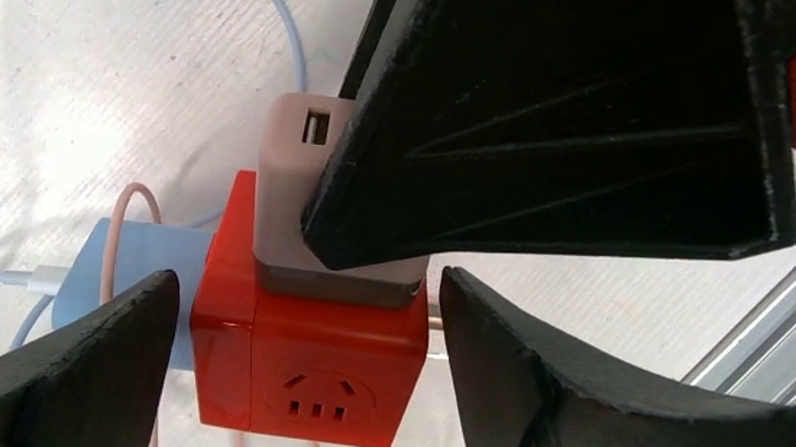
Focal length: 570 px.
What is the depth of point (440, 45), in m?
0.07
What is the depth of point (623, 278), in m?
0.25
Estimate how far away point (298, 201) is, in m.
0.12
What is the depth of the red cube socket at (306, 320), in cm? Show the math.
Real size: about 5.8 cm
Edges: (198, 288), (424, 356)
Apparent size = sqrt((424 - 198)^2 + (356 - 288)^2) = 236 px
Depth = focal length * real size / apparent size = 570 * 5.8 / 236 = 14.0 cm
